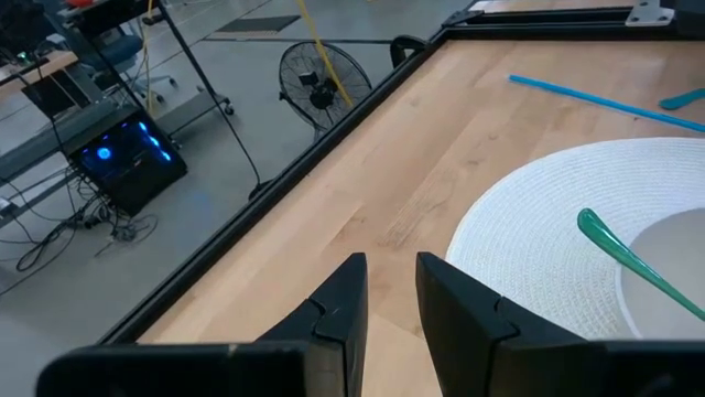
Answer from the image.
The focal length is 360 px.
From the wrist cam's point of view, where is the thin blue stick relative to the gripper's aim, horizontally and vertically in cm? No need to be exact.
right 33, up 1
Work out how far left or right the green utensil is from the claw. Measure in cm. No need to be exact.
right 13
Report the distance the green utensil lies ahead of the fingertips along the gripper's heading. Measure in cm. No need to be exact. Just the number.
10
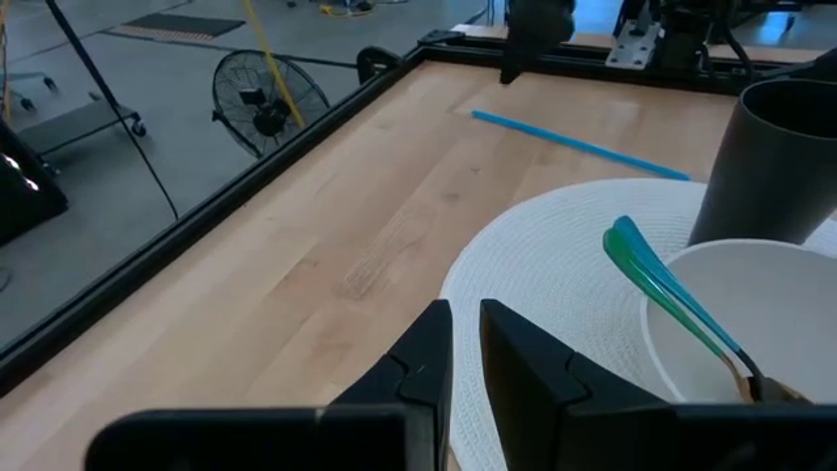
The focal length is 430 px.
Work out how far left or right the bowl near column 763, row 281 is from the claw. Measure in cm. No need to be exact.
right 19
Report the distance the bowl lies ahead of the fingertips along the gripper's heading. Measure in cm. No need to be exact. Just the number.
13
